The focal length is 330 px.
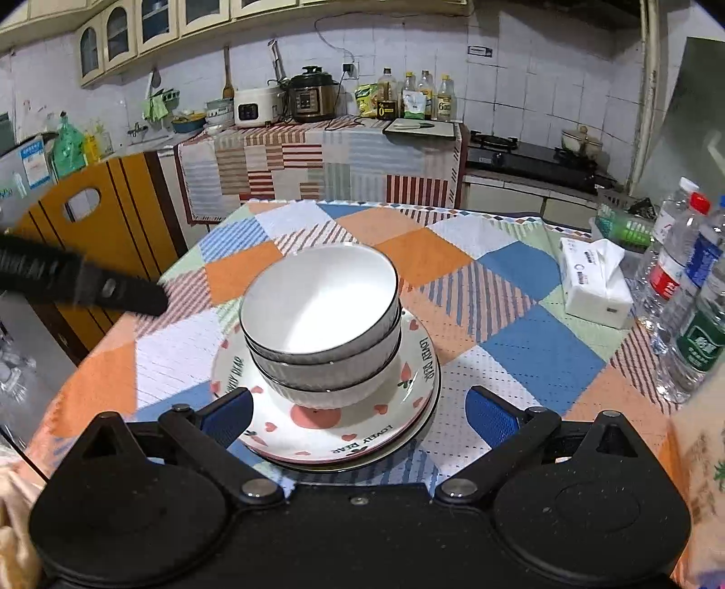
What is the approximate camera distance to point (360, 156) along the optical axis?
128.1 cm

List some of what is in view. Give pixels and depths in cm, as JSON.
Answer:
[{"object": "gas stove", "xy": [535, 156], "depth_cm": 119.0}, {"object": "rice cooker", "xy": [253, 108], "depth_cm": 137.3}]

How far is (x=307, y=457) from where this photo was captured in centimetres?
23.2

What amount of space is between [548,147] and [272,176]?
1385 mm

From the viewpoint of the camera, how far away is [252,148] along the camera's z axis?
135.5 centimetres

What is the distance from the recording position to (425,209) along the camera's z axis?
63.9cm

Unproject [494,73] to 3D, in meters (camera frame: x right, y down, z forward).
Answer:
(0.655, -1.165, 1.230)

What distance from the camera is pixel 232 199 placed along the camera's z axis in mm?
1552

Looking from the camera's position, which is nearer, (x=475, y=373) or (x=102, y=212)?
(x=475, y=373)

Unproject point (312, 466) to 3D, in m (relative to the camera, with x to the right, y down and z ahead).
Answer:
(-0.034, 0.112, 0.231)

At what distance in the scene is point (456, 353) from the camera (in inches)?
14.25

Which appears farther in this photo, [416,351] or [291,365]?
[416,351]

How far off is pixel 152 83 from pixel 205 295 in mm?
2178

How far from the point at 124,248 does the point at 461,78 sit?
5.196 ft

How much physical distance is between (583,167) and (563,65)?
566mm

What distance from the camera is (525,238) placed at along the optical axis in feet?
1.789

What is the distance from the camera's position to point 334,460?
22.9 centimetres

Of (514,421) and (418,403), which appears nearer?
(514,421)
